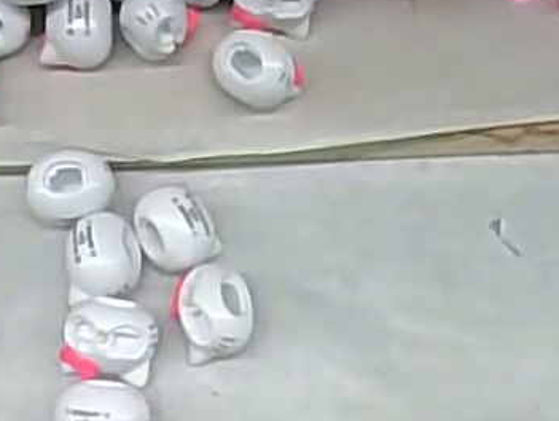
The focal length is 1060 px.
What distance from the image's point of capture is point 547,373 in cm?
30.2

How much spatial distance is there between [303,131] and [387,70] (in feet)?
0.113

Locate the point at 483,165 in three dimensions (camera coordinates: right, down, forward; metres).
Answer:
(0.064, -0.014, 0.335)

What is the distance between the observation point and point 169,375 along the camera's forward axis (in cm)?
30.0

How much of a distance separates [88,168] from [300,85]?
69 millimetres

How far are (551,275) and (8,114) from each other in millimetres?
170

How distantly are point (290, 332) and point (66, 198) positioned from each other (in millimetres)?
76

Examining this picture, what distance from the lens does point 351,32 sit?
339mm

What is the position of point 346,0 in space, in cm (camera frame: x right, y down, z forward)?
(2.2, -6.8, 34.5)

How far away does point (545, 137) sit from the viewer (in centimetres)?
32.6

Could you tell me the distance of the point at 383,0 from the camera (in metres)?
0.346

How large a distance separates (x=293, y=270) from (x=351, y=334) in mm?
26

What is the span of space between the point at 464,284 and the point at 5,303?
0.441 ft

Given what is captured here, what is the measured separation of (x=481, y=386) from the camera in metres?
0.300

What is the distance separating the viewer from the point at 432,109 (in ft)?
1.058

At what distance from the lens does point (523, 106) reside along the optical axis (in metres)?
0.325

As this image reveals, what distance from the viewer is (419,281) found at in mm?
314

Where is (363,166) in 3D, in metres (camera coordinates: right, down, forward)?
(0.027, -0.014, 0.335)

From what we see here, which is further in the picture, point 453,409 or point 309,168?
point 309,168

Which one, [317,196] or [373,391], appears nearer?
[373,391]
